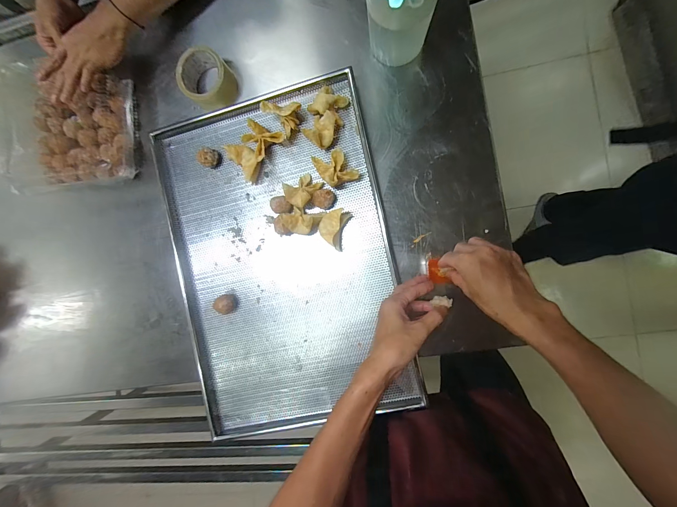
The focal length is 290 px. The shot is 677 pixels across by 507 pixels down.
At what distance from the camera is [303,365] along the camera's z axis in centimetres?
55.5

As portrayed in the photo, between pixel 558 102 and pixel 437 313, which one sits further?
pixel 558 102

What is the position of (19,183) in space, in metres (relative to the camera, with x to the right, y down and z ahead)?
(-0.644, -0.141, 0.585)

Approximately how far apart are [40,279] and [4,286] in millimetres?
107

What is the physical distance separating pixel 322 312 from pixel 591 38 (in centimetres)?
188.7

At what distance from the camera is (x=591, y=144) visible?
1.495 m

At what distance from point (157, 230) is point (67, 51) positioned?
350mm

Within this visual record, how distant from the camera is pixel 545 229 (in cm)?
104.7

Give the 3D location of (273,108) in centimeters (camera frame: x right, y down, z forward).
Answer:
(-11.6, -25.7, 51.4)

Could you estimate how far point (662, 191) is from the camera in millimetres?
716

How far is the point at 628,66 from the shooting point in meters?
1.412

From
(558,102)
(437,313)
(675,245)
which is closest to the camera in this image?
(437,313)

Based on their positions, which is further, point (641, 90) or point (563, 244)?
point (641, 90)

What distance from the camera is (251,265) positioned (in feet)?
1.862

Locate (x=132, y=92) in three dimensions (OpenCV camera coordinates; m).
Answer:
(-0.423, -0.330, 0.594)

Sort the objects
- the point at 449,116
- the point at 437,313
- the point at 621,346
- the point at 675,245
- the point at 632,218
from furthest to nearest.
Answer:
the point at 621,346 → the point at 632,218 → the point at 675,245 → the point at 449,116 → the point at 437,313

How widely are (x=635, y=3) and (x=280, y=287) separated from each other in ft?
6.764

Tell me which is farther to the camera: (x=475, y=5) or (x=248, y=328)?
(x=475, y=5)

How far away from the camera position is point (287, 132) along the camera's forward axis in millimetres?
527

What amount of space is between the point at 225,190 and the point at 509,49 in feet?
6.333

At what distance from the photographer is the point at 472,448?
1.314 feet

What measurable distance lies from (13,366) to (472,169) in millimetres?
1109

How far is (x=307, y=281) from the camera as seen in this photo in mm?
553
